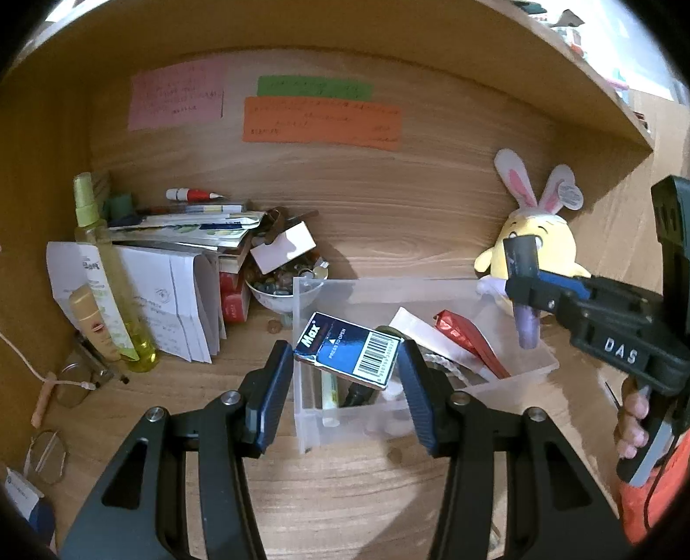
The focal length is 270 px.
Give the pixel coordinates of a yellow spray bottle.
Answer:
(101, 268)

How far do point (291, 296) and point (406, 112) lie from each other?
11.19 inches

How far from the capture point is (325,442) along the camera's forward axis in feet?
0.64

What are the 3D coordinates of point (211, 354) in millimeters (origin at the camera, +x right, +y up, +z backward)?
(-149, -83, -263)

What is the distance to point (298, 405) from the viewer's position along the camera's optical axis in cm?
15.9

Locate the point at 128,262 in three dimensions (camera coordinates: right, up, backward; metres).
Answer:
(-0.205, 0.016, -0.194)

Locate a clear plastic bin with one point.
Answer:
[434,283]

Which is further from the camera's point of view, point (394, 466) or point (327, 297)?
point (327, 297)

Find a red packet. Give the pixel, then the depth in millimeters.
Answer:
[460, 334], 284 millimeters

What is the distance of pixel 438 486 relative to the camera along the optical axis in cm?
17.1

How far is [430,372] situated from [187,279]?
20.6 centimetres

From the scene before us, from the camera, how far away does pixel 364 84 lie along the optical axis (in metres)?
0.28

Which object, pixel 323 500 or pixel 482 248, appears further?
pixel 482 248

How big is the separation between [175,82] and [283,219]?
0.826 feet

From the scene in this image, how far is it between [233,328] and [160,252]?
15.0cm

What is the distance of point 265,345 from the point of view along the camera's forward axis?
302 millimetres

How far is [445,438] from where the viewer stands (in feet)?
0.20

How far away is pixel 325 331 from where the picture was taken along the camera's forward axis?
0.13 metres

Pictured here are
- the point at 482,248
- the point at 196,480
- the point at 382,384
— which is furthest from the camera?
the point at 482,248

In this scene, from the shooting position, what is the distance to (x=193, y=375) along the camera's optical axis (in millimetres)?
245
